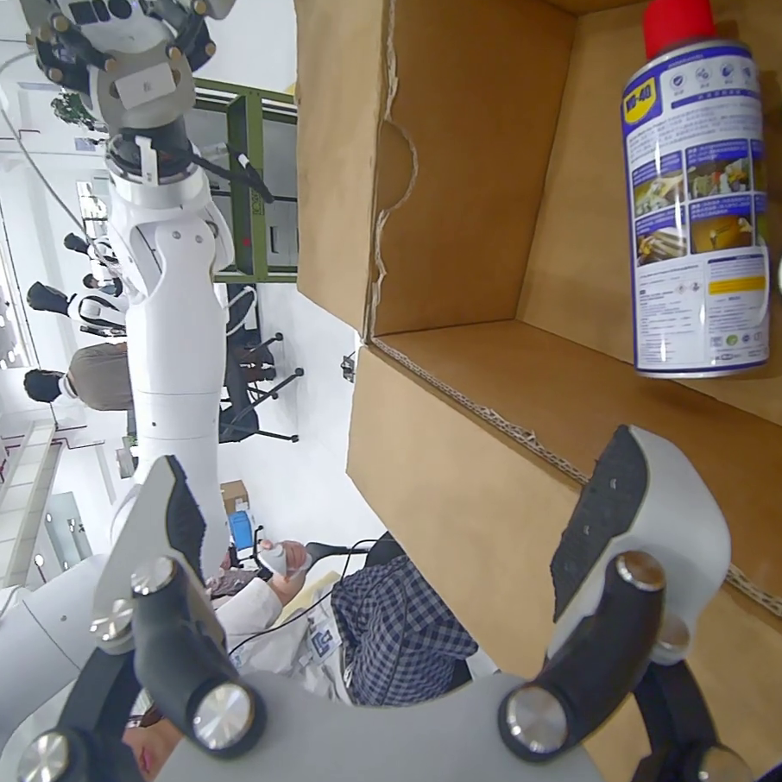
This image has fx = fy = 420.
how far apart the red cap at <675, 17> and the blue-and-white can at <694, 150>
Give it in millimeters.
Straight line: 64 millimeters.
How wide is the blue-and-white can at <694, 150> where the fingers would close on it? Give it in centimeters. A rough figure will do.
Just about 6 centimeters.
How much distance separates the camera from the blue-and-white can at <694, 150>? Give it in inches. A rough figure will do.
Maybe 7 inches.
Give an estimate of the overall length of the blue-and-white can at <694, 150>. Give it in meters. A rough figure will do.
0.15 meters or so.
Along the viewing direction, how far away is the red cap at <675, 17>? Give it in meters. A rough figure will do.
The camera is 0.17 meters from the red cap at <675, 17>.
